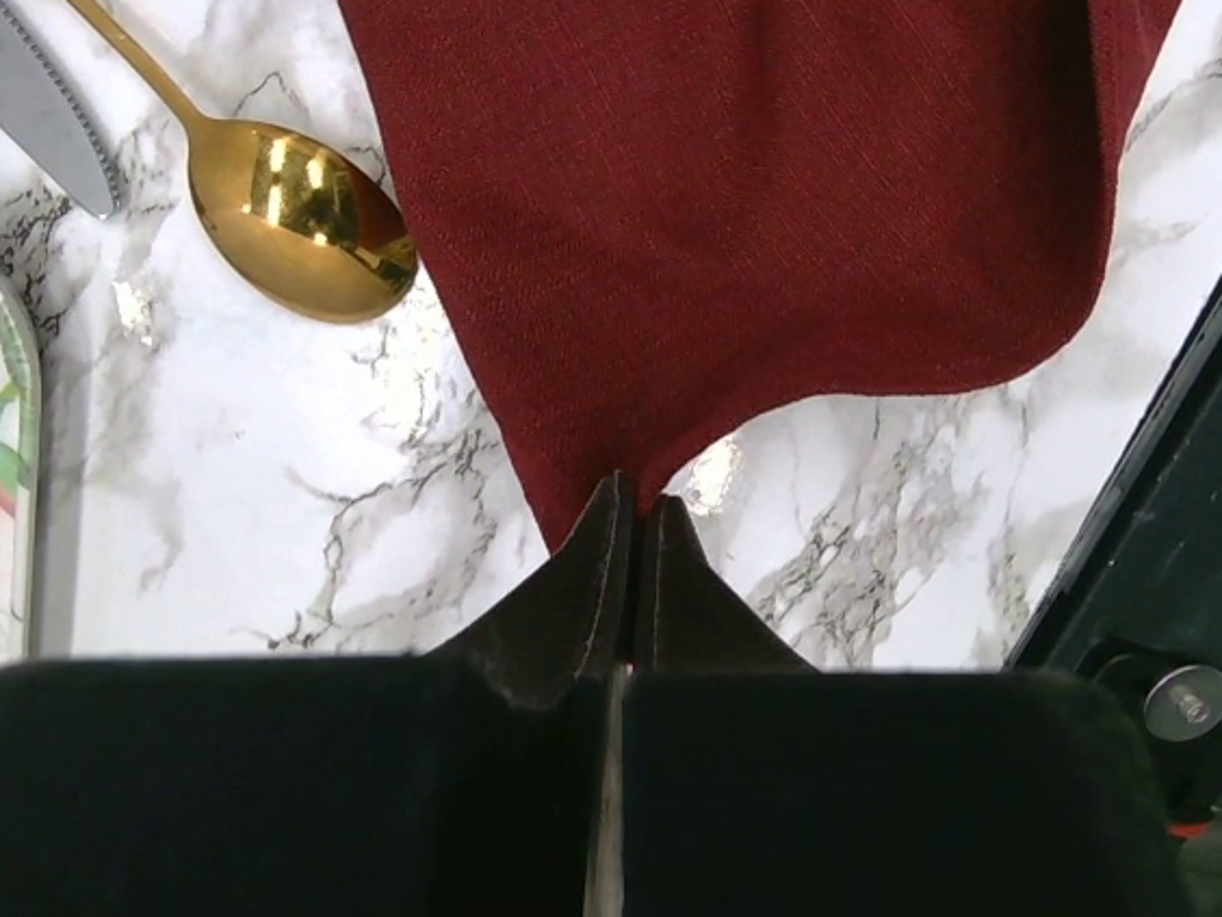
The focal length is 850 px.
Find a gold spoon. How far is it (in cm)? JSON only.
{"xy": [302, 211], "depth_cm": 19.9}
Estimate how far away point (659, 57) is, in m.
0.20
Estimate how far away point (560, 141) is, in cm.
19.8
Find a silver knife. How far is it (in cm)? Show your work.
Pixel: (42, 94)
Endpoints: (5, 131), (70, 80)
Span in the image = √((70 - 5)² + (131 - 80)²) = 83 px
Actual span ≈ 1.9 cm
Distance from the camera = focal length · actual span / span in the image = 850 · 1.9 / 83 = 19.5 cm
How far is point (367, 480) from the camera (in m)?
0.23
